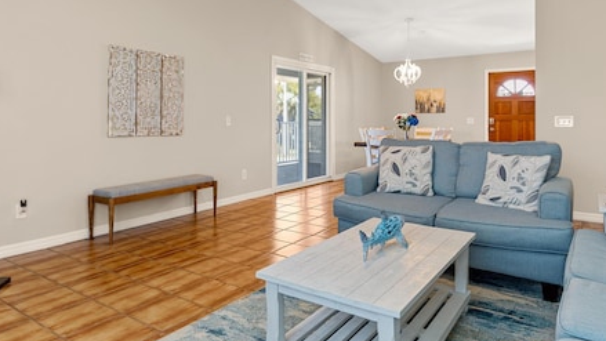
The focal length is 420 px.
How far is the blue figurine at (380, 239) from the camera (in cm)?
208.4
